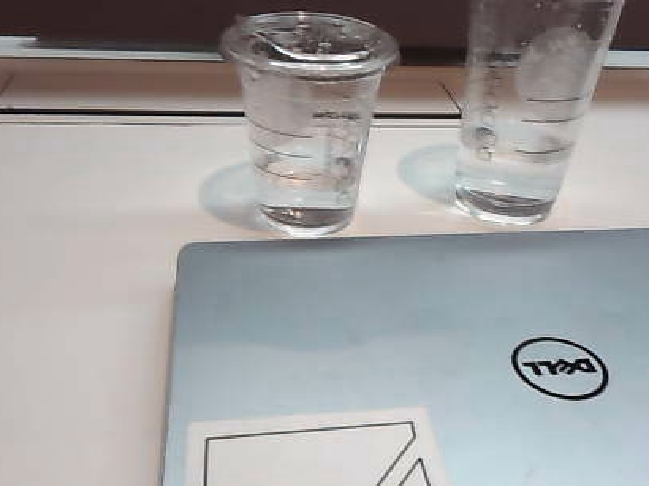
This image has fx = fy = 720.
Between the spot at (551, 306) and the spot at (336, 219), which is at greater depth?
Options: the spot at (551, 306) | the spot at (336, 219)
Answer:
the spot at (336, 219)
What is the depth value of the spot at (70, 426)?
Options: 14.1 cm | 29.2 cm
Answer:
29.2 cm
How far off is the spot at (331, 186) from the spot at (41, 279)?
Options: 10.2 cm | 16.3 cm
Answer:
16.3 cm
Checking: how far is the spot at (331, 186) from my camera right now?
Options: 25.6 cm | 41.6 cm | 67.4 cm | 15.8 cm
Answer:
41.6 cm
Determine whether the spot at (344, 100) or the spot at (204, 480) is closer to the camera.
Options: the spot at (204, 480) | the spot at (344, 100)
Answer:
the spot at (204, 480)
